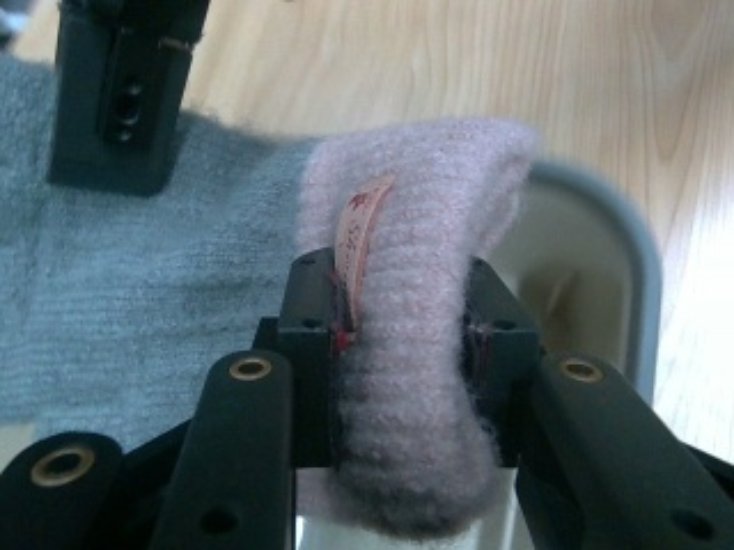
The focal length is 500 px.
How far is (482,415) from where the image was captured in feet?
0.26

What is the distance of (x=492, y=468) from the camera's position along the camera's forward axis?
8.3 centimetres

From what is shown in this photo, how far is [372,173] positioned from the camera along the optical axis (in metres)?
0.10

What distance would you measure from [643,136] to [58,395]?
259 millimetres

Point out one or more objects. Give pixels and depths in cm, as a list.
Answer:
- pink ribbed cuff [416,344]: 8.3 cm

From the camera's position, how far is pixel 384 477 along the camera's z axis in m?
0.08

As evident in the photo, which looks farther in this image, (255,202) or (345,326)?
(255,202)

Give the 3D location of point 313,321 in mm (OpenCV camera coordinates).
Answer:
(-9, 7, 79)

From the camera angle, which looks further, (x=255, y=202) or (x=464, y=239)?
(x=255, y=202)

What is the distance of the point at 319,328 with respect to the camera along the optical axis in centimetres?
7.6

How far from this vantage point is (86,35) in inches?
3.57

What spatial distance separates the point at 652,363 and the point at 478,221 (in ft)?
0.24

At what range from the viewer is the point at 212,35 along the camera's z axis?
33.9cm

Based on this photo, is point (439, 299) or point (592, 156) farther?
point (592, 156)

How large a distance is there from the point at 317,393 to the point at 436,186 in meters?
0.04

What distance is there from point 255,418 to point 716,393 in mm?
206

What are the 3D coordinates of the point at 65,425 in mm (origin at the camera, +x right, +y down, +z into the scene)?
(-72, 36, 115)

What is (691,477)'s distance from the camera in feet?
0.18
